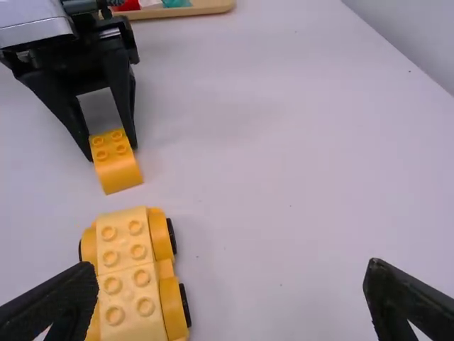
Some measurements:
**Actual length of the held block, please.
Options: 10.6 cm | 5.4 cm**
5.4 cm

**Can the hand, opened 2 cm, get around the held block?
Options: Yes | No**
No

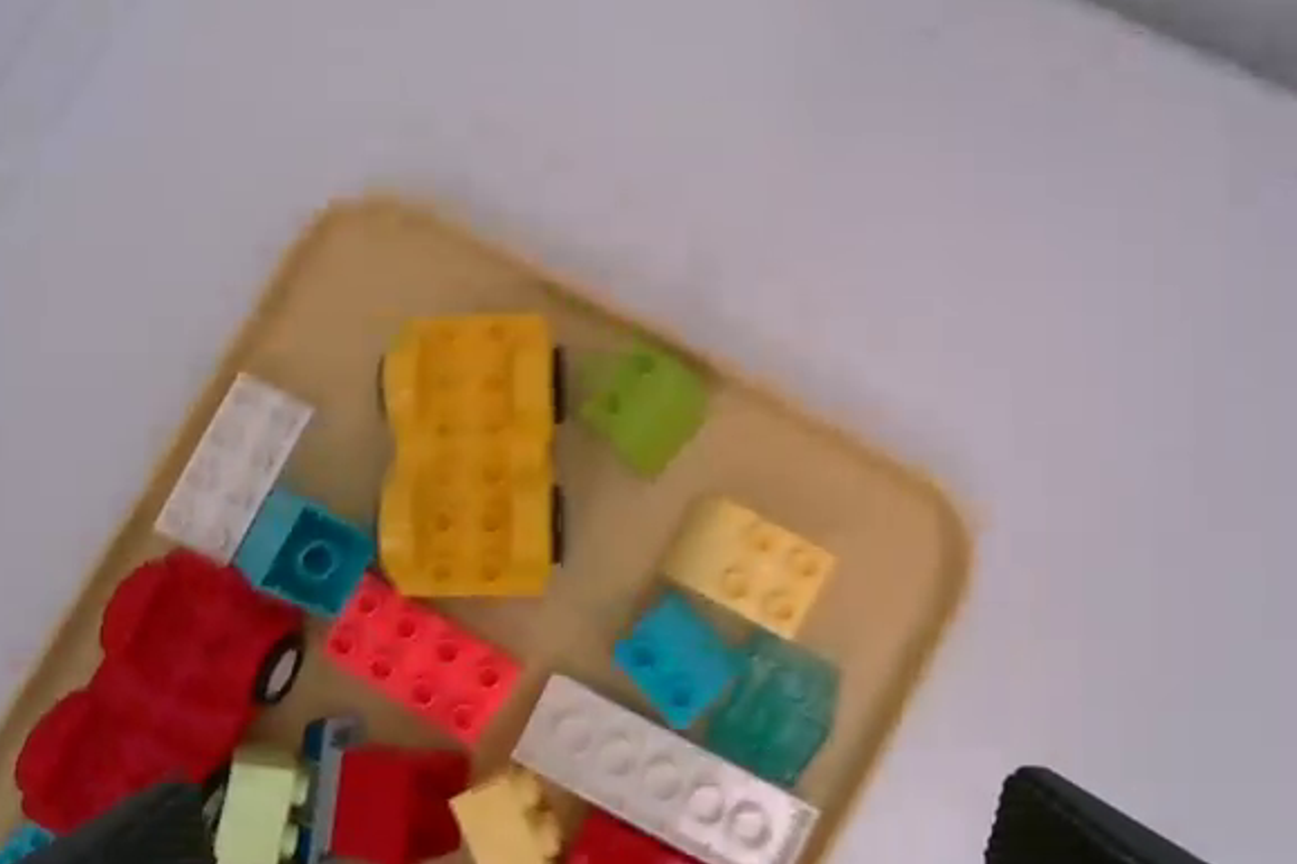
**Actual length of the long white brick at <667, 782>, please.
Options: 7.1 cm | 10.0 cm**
10.0 cm

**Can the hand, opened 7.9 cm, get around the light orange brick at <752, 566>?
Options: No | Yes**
Yes

